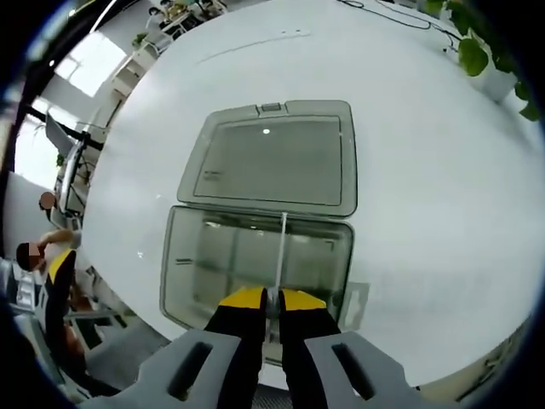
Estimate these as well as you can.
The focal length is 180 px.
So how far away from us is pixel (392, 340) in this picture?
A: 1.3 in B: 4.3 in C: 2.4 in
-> B
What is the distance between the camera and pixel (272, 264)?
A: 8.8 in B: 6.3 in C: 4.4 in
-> B
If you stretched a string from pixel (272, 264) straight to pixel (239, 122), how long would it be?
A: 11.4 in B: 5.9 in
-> B
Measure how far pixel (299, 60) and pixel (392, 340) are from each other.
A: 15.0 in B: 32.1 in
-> A
